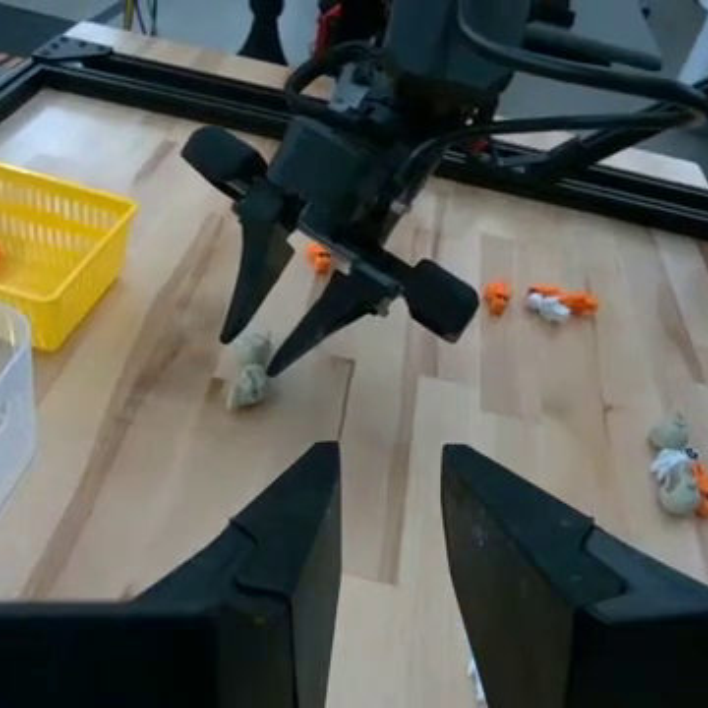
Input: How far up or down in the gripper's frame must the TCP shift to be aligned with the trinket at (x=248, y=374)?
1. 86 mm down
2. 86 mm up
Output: 1. 86 mm down
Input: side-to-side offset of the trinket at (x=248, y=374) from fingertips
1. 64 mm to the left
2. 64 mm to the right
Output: 1. 64 mm to the left
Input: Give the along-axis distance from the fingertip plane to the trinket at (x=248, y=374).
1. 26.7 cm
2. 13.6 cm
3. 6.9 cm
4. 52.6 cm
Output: 1. 26.7 cm
